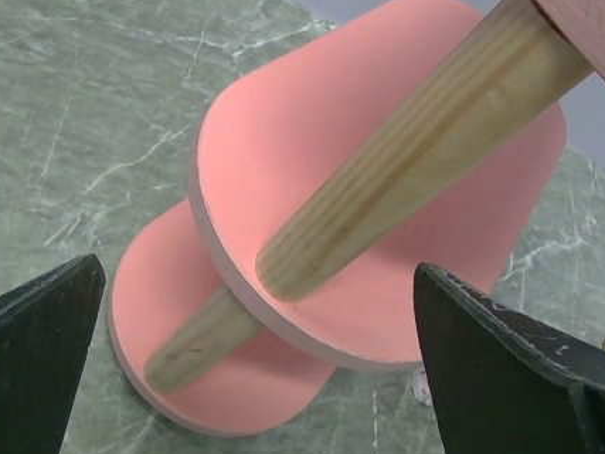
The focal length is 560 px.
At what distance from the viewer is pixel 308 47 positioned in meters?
0.338

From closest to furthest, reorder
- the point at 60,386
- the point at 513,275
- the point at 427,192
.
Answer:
the point at 60,386 < the point at 427,192 < the point at 513,275

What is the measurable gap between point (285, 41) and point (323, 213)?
0.513m

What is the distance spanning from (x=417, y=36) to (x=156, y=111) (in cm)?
24.4

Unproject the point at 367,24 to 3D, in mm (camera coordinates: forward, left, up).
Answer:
(389, -46, 143)

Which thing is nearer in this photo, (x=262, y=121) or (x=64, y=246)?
(x=262, y=121)

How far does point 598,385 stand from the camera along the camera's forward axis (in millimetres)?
70

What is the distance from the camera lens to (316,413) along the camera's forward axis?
0.443m

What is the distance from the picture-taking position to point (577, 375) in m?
0.076

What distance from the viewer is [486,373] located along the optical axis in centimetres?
9.7

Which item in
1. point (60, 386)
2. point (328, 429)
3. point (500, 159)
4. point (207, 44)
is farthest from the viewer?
point (207, 44)

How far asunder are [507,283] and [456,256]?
37.2cm

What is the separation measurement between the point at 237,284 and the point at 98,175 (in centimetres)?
25.6

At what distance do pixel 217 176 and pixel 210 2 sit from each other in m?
0.450

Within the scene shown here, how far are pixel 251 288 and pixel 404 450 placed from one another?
0.298 metres

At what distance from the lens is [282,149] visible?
28.4 cm

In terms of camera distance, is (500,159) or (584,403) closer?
(584,403)

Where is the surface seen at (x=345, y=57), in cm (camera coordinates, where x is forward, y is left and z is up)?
(35.3, -2.7, 10.9)

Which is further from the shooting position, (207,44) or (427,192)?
(207,44)

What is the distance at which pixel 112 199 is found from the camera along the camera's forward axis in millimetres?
442

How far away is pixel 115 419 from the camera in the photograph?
365 millimetres

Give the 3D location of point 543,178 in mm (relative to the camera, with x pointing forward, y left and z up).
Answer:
(407, -174, 36)

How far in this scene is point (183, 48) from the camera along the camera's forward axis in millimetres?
569
